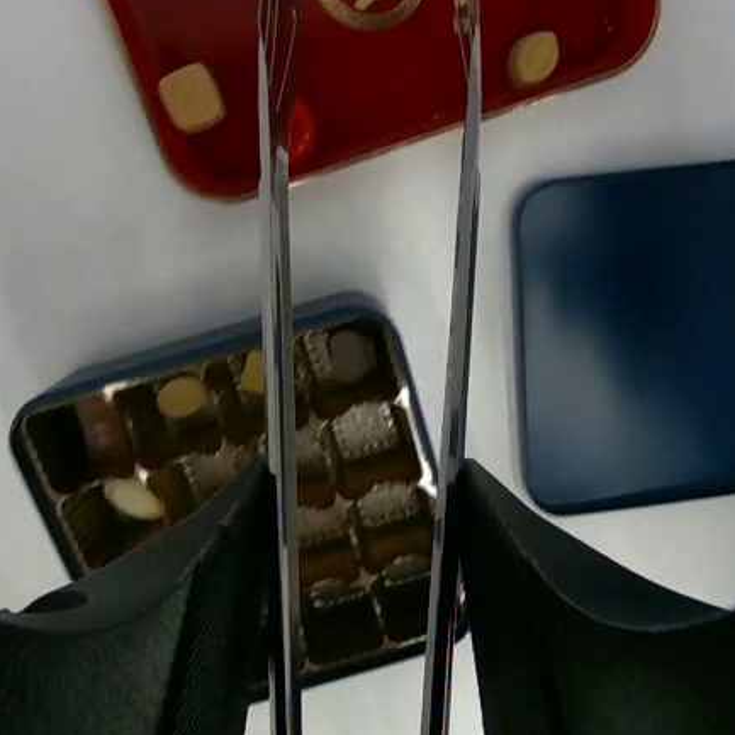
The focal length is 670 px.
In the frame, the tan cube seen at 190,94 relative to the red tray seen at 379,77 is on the left.
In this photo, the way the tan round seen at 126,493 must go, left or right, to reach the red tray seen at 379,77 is right.
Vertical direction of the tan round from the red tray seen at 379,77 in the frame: down
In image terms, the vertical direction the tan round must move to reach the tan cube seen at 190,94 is up.
